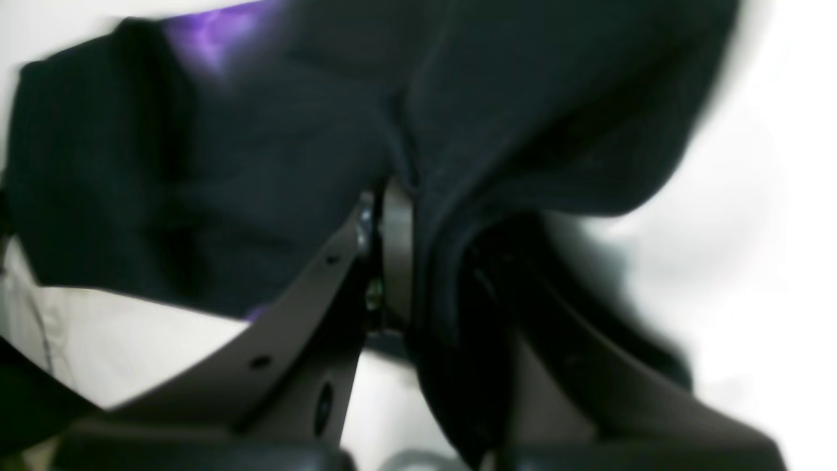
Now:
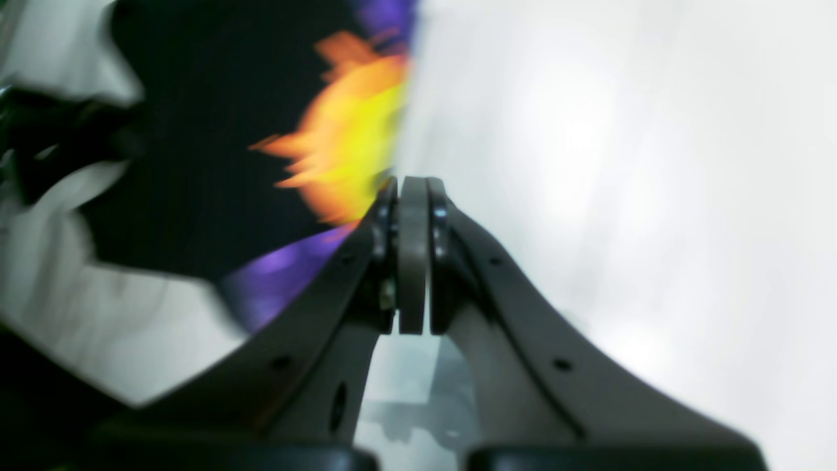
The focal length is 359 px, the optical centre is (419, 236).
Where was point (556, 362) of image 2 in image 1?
on the gripper
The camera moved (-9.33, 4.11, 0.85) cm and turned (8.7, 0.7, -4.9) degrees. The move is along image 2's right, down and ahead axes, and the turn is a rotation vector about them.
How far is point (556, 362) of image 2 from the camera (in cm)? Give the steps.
In image 1: it moves with the camera, so can't triangulate
Depth: about 5.8 cm
